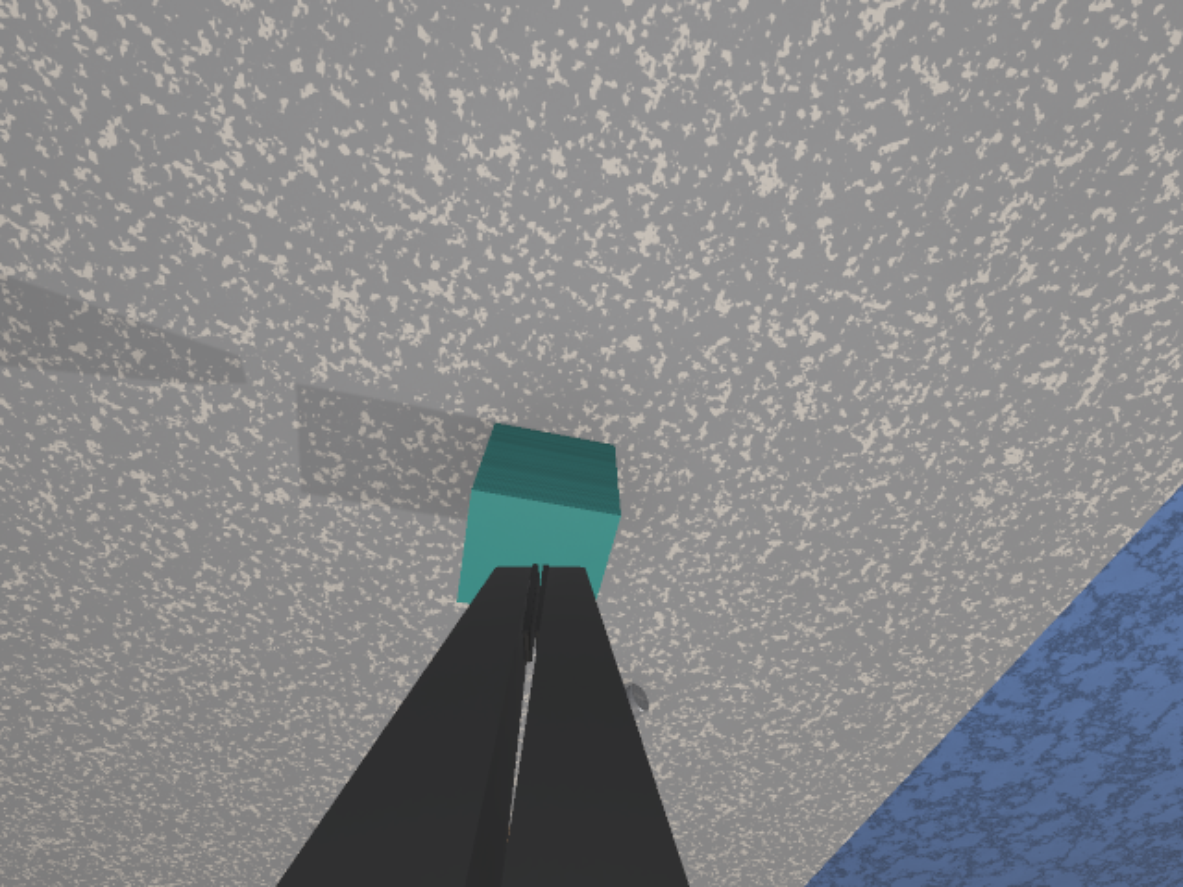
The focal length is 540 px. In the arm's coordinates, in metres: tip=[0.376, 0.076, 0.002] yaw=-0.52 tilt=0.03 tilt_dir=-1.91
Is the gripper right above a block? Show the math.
Block: pixel (540, 507)
Spot straight below the gripper: (549, 507)
Gap right in the image ≈ -0.001 m
Gap up in the image ≈ 0.000 m
Image right, in the arm's axes = (cos(yaw), sin(yaw)) = (cos(-0.52), sin(-0.52)) = (0.868, -0.497)
Image up, in the arm's axes = (-sin(yaw), cos(yaw)) = (0.497, 0.868)
Move = gap right × image right + gap up × image up = -0.001 × (0.868, -0.497) + 0.000 × (0.497, 0.868) = (-0.001, 0.000) m
New position = tip + move = (0.376, 0.076) + (-0.001, 0.000) = (0.375, 0.076) m
Distance to move = √((-0.001)² + 0.000²) = 0.001 m
Lined up (within 0.02 m)? 0.001 < 0.02, so yes
